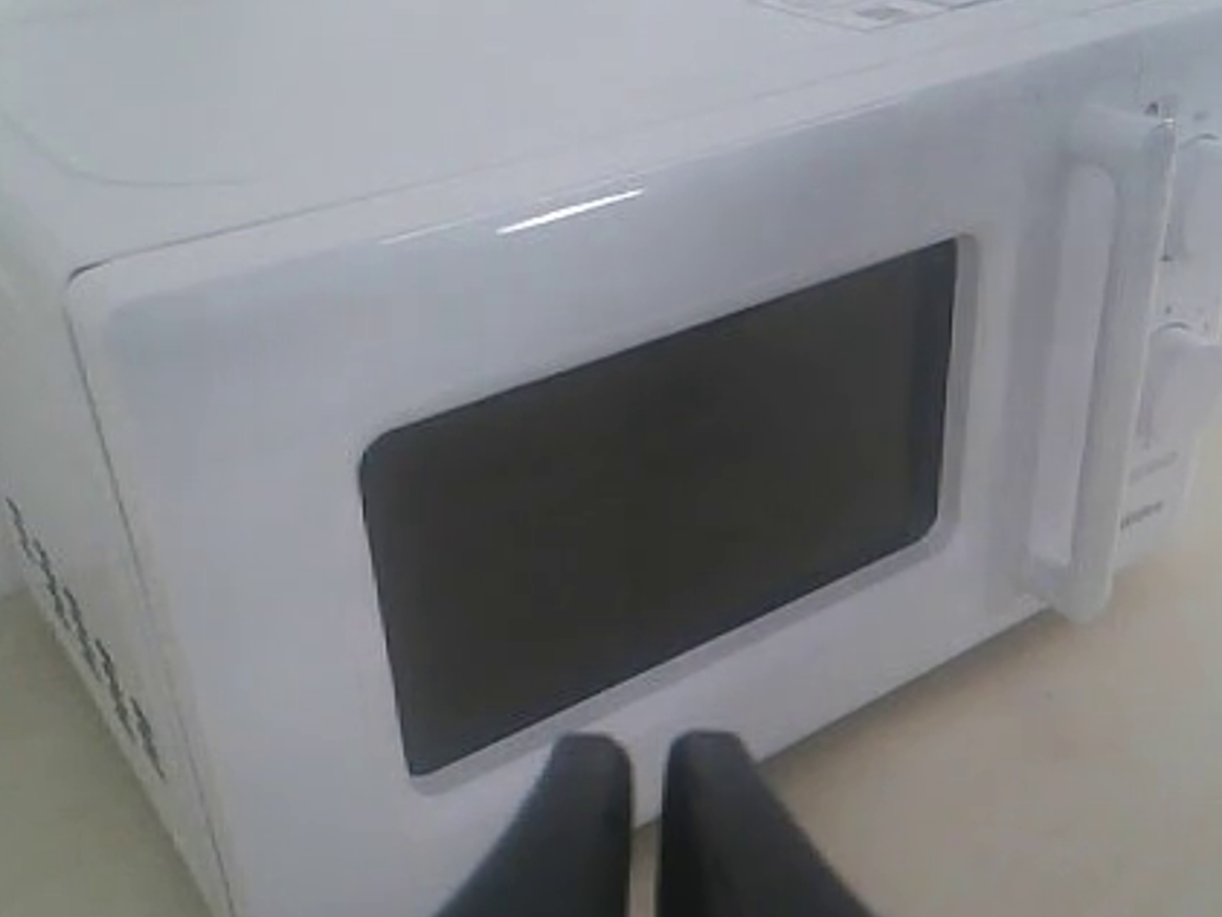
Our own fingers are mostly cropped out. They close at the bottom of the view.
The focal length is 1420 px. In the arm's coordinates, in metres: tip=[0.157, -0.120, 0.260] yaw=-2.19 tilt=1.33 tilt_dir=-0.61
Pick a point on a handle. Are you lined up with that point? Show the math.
Handle: pixel (1124, 143)
Spot straight below the gripper: below the image
Error right in the image ~ 0.143 m
Error up in the image ~ 0.372 m
Image right, in the arm's axes = (cos(yaw), sin(yaw)) = (cos(-2.19), sin(-2.19)) = (-0.580, -0.814)
Image up, in the arm's axes = (-sin(yaw), cos(yaw)) = (0.814, -0.580)
Move = error right * image right + error up * image up = 0.143 * (-0.580, -0.814) + 0.372 * (0.814, -0.580) = (0.220, -0.332) m
New position = tip + move = (0.157, -0.120) + (0.220, -0.332) = (0.377, -0.452) m
Length of the move = sqrt(0.220**2 + (-0.332)**2) = 0.398 m
Lined up (within 0.02 m)? 0.398 >= 0.02, so no
